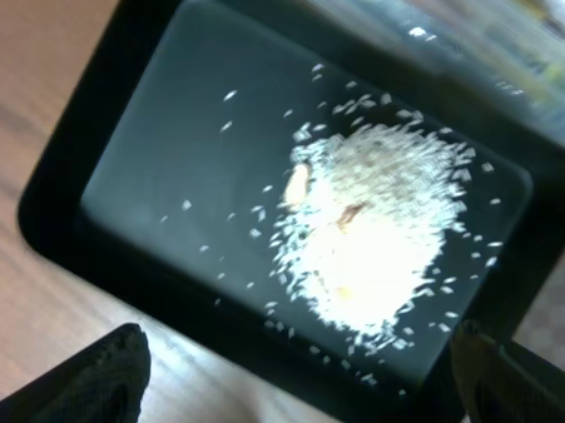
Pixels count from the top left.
what's the side-to-side gap from the fingers to the black tray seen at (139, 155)
[centimetres]

left 9.9

How much more must the gripper move forward for its fingers to be level with the black tray? [centimetres] Just the number.

17.1

